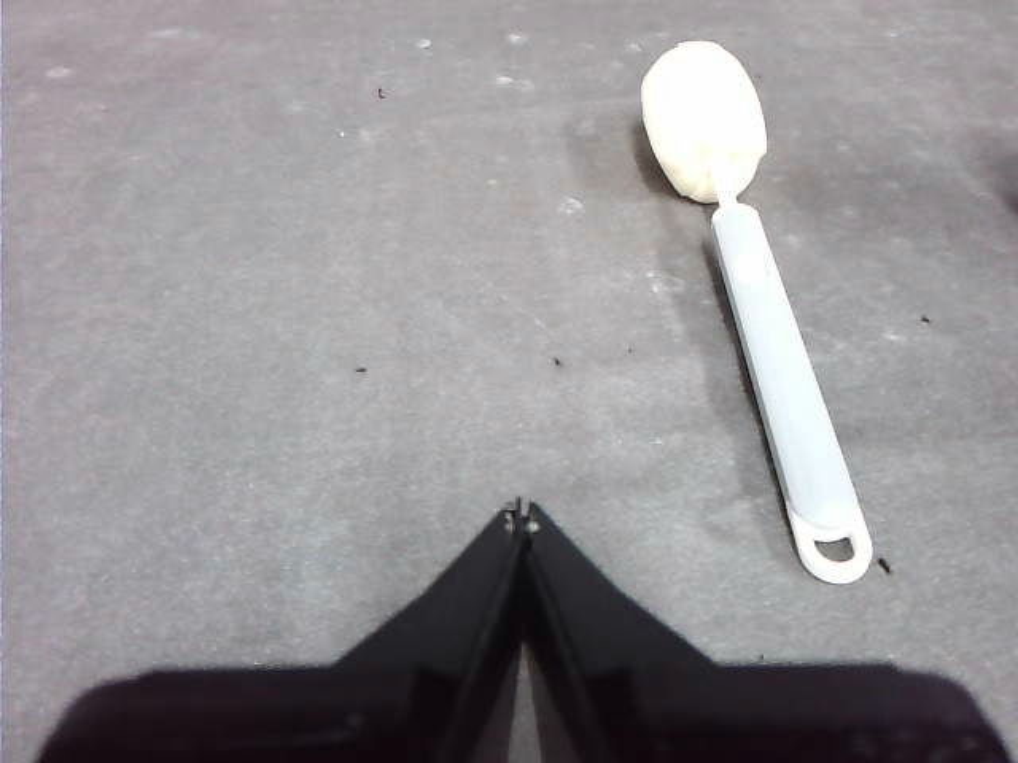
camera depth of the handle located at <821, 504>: 21.1 cm.
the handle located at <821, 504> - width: 2.0 cm.
